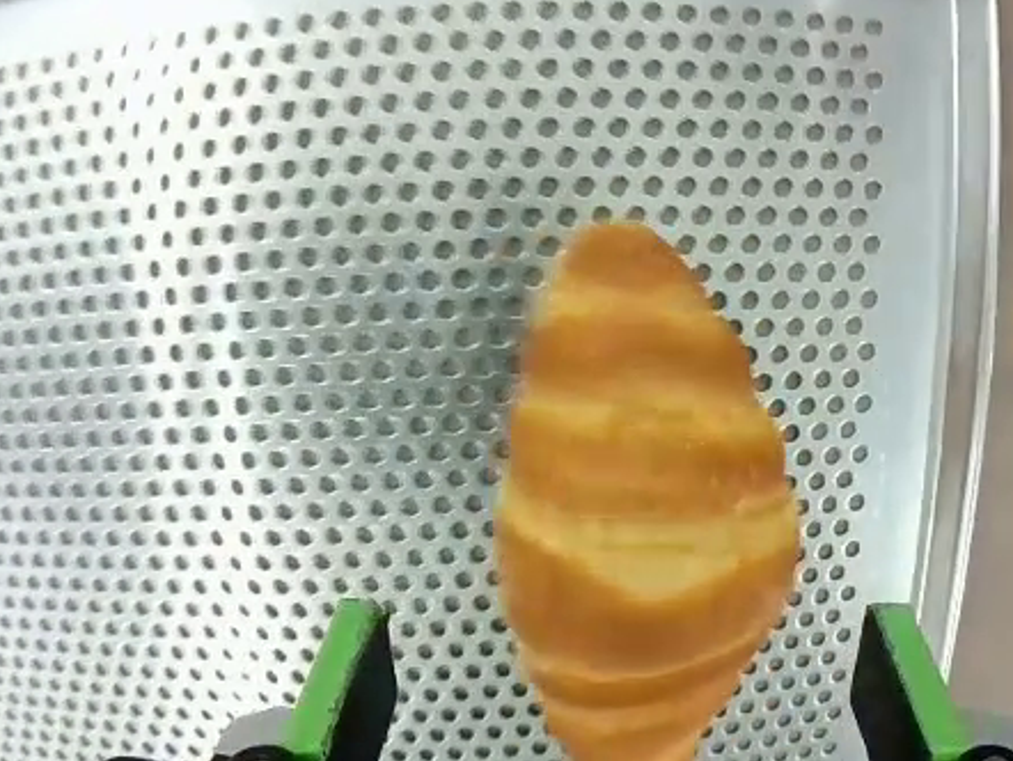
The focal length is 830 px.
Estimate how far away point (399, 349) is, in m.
0.192
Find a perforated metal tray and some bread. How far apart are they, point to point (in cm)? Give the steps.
Perforated metal tray: pixel (241, 182), depth ~ 17.7 cm
Bread: pixel (649, 526), depth ~ 16.0 cm
Offset in the image plane ~ 12.1 cm
Depth offset = 17.7 - 16.0 = 1.7 cm
Distance = sqrt(offset in the image plane**2 + depth offset**2) = sqrt(12.1**2 + 1.7**2) = 12.2 cm
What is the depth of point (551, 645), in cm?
17.1
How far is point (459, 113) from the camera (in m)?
0.181
